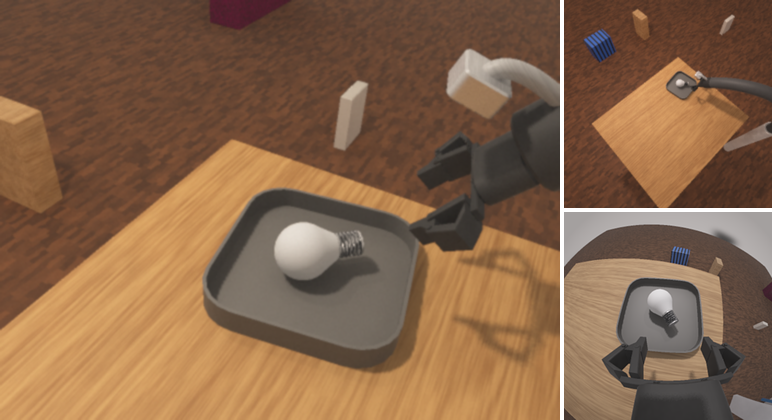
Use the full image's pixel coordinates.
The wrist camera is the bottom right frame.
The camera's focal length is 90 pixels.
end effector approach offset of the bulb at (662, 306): 85mm
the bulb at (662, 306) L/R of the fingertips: left
